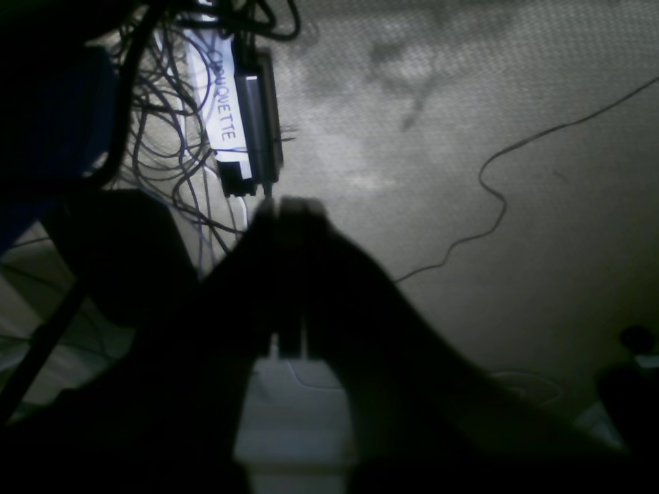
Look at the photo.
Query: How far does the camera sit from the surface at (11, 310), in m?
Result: 0.944 meters
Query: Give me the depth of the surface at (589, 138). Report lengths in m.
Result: 0.688 meters
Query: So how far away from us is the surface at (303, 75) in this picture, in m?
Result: 0.594 meters
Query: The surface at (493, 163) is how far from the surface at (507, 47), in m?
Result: 0.198 meters
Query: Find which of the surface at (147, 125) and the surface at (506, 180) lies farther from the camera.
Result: the surface at (506, 180)
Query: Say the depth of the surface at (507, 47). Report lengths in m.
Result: 0.584 meters
